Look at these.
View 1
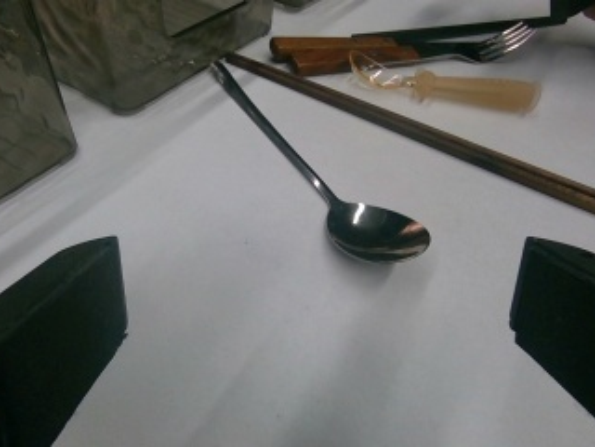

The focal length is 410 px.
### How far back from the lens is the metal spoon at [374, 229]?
176 mm from the camera.

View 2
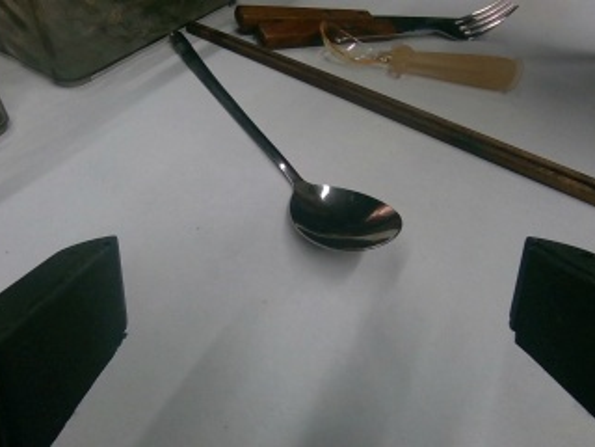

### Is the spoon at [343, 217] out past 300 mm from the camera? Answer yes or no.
no

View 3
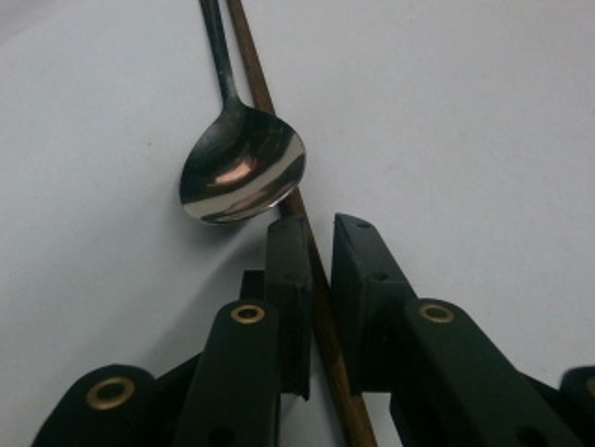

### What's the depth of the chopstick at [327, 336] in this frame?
90 mm or so.

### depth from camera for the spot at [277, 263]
Depth: 79 mm.

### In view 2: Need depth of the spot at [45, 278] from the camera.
65 mm or so.

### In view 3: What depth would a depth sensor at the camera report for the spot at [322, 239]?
That's 102 mm.

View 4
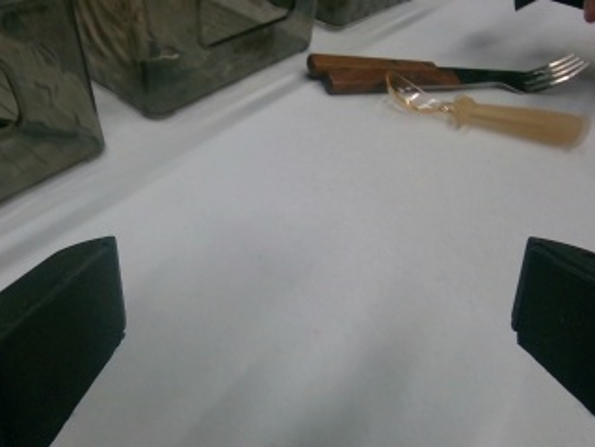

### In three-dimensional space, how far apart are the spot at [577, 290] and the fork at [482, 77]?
It's about 273 mm.

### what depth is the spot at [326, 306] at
The camera is 161 mm from the spot at [326, 306].

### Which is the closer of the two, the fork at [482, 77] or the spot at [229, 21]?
The spot at [229, 21] is closest.

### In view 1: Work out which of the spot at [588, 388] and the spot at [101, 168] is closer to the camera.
That's the spot at [588, 388].

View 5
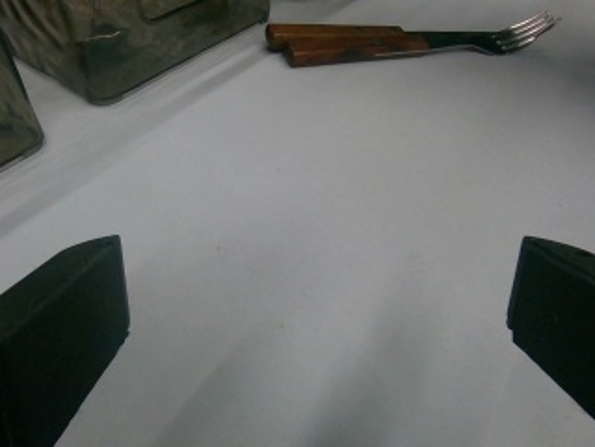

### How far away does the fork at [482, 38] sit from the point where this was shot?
That's 292 mm.

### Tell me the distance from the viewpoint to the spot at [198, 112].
I'd say 209 mm.

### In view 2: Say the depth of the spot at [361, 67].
Looks like 253 mm.

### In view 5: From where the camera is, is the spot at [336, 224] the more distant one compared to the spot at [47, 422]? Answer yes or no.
yes

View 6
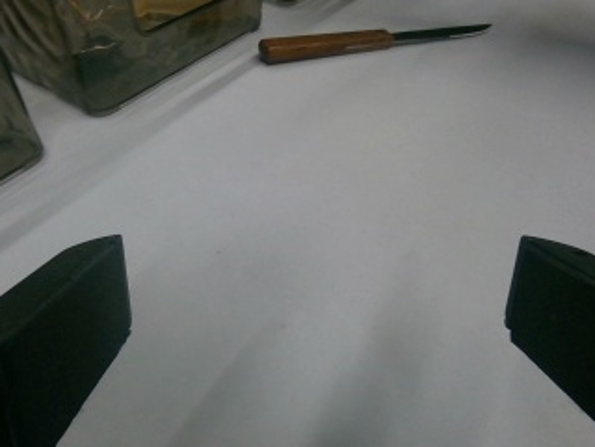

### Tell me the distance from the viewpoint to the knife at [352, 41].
It's about 272 mm away.

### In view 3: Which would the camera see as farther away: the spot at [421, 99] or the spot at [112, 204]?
It would be the spot at [421, 99].

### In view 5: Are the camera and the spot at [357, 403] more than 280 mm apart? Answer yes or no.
no

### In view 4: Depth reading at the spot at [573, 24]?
Looks like 426 mm.

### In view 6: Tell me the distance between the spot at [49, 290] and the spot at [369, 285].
Approximately 120 mm.

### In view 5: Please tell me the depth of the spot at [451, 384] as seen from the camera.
Approximately 136 mm.

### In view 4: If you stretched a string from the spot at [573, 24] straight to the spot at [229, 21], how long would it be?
Close to 386 mm.

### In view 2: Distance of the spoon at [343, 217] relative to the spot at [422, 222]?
They're about 45 mm apart.

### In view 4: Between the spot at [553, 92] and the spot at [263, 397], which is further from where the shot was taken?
Farther: the spot at [553, 92]

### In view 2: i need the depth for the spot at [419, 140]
Around 218 mm.

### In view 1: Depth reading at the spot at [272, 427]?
I'd say 132 mm.

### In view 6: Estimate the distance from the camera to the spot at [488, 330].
The depth is 154 mm.

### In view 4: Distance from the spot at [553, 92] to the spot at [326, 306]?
Roughly 276 mm in a straight line.

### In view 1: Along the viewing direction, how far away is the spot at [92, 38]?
Roughly 191 mm from the viewpoint.

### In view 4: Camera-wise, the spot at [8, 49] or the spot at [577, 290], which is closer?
Pretty sure it's the spot at [577, 290].

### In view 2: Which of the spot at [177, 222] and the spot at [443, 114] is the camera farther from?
The spot at [443, 114] lies farther out.

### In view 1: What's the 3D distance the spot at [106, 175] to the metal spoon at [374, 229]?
That's roughly 129 mm.

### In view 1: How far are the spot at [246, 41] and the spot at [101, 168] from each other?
roughly 149 mm

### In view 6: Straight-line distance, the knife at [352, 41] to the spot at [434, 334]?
Somewhere around 204 mm.

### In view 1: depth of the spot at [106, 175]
Roughly 191 mm.

